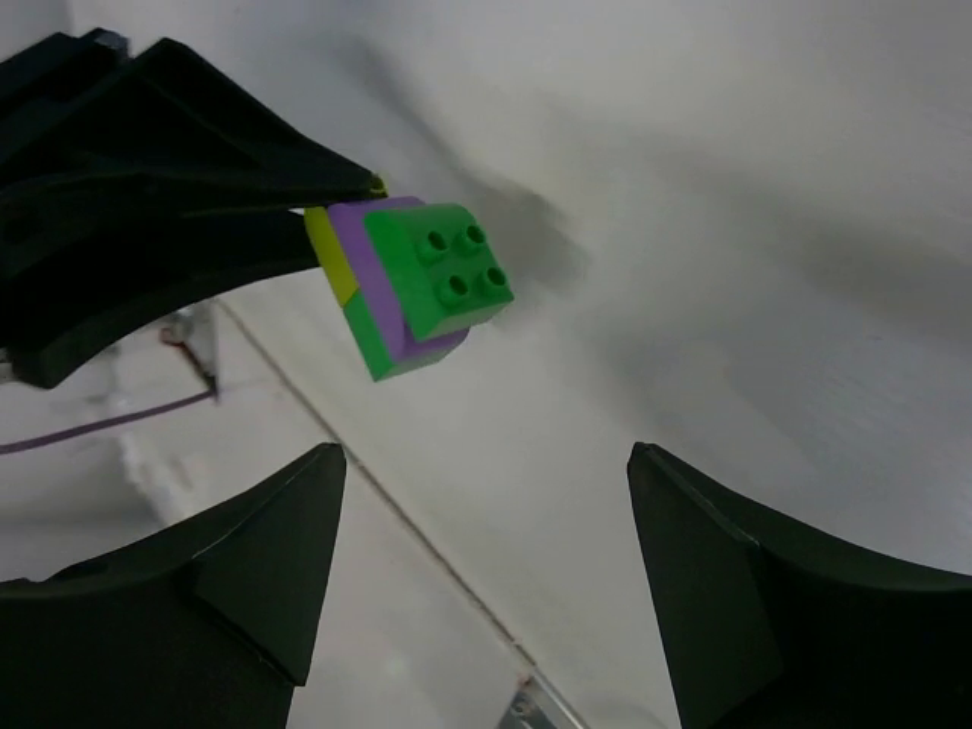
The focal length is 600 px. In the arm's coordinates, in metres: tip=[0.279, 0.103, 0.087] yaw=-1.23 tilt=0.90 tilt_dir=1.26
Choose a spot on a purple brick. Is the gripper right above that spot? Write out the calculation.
Purple brick: pixel (345, 216)
Going straight down, the gripper lands at: (687, 360)
Gap right in the image ≈ -0.097 m
Gap up in the image ≈ 0.050 m
Image right, in the arm's axes = (cos(yaw), sin(yaw)) = (cos(-1.23), sin(-1.23)) = (0.334, -0.942)
Image up, in the arm's axes = (-sin(yaw), cos(yaw)) = (0.942, 0.334)
Move = gap right * image right + gap up * image up = -0.097 * (0.334, -0.942) + 0.050 * (0.942, 0.334) = (0.015, 0.108) m
New position = tip + move = (0.279, 0.103) + (0.015, 0.108) = (0.294, 0.211) m
Distance to move = sqrt(0.015^2 + 0.108^2) = 0.109 m
Lined up (within 0.02 m)? 0.109 >= 0.02, so no
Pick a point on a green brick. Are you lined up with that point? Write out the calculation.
Green brick: pixel (447, 277)
Going straight down, the gripper lands at: (687, 360)
Gap right in the image ≈ -0.047 m
Gap up in the image ≈ 0.035 m
Image right, in the arm's axes = (cos(yaw), sin(yaw)) = (cos(-1.23), sin(-1.23)) = (0.334, -0.942)
Image up, in the arm's axes = (-sin(yaw), cos(yaw)) = (0.942, 0.334)
Move = gap right * image right + gap up * image up = -0.047 * (0.334, -0.942) + 0.035 * (0.942, 0.334) = (0.017, 0.056) m
New position = tip + move = (0.279, 0.103) + (0.017, 0.056) = (0.296, 0.159) m
Distance to move = sqrt(0.017^2 + 0.056^2) = 0.059 m
Lined up (within 0.02 m)? 0.059 >= 0.02, so no
